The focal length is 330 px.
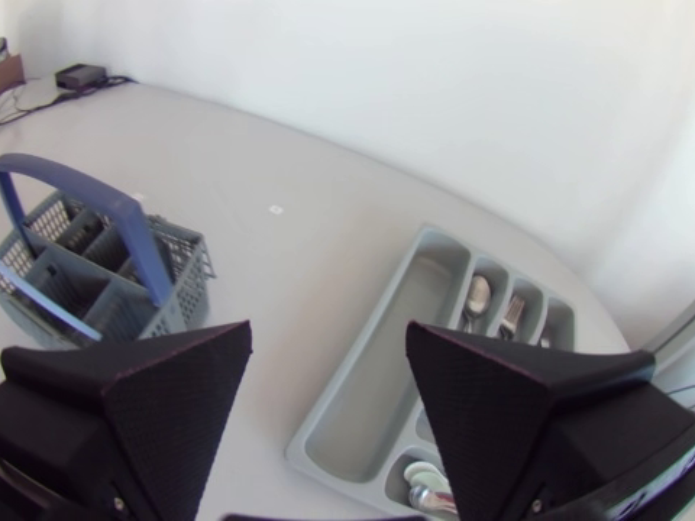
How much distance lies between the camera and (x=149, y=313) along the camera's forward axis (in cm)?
23.6

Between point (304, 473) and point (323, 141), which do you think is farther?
point (323, 141)

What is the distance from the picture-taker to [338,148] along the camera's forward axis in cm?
67.6

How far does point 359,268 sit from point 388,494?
0.293 metres

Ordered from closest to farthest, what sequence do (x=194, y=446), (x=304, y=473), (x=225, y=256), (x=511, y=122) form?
(x=194, y=446)
(x=304, y=473)
(x=225, y=256)
(x=511, y=122)

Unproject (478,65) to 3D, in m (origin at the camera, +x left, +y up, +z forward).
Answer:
(-0.239, 0.343, 0.481)

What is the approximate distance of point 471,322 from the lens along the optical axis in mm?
423

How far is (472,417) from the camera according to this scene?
0.070 m

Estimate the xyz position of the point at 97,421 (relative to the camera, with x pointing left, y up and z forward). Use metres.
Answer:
(0.038, -0.026, 0.035)

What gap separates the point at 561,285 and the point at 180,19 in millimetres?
1080

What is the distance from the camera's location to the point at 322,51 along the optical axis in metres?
0.569

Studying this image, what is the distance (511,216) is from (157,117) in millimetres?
841

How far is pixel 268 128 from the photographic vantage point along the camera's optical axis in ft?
2.229

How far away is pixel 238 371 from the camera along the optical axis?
96 mm

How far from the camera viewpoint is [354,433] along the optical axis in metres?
0.301

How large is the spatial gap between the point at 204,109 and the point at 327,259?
55.0 centimetres

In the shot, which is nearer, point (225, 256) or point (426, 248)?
point (225, 256)

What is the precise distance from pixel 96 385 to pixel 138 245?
0.569 ft

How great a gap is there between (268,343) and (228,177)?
12.57 inches

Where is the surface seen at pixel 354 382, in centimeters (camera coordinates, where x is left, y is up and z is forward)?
(-0.8, -13.3, 34.1)

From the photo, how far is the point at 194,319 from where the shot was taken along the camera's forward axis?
0.313 meters

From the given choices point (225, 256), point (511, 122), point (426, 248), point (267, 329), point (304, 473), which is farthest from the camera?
point (511, 122)

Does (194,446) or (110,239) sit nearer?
(194,446)
